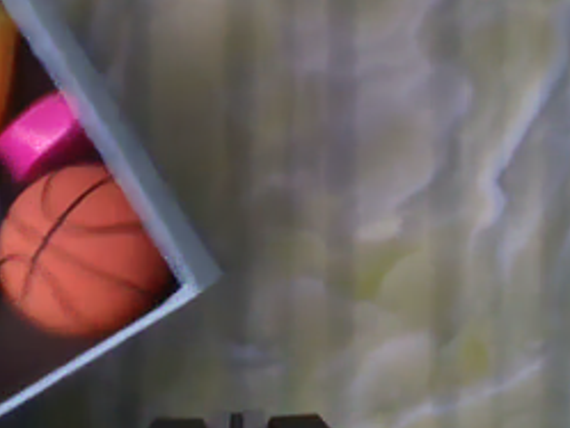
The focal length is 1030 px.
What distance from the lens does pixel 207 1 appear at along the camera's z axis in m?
0.389

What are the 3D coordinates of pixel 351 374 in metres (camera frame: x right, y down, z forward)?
(0.024, 0.059, 0.386)

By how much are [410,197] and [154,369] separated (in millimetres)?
115

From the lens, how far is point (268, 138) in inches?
15.26

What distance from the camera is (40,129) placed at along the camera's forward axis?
354mm

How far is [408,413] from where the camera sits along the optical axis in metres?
0.385

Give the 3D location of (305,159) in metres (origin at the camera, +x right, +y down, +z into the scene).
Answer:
(0.008, -0.021, 0.387)

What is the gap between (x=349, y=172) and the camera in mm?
386

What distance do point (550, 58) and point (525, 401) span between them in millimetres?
125

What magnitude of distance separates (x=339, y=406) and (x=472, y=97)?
0.407ft

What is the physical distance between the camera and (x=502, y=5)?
0.383m

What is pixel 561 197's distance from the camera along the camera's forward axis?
381 mm

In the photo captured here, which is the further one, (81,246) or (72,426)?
(72,426)

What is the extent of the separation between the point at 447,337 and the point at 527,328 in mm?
29

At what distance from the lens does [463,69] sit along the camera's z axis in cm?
38.3

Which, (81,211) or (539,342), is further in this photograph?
(539,342)

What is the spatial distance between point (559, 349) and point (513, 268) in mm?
33

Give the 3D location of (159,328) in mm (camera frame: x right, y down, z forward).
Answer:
(-47, 43, 390)

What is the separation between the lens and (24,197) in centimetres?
34.7

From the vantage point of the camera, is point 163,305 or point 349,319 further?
point 349,319

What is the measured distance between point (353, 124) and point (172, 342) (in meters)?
0.106
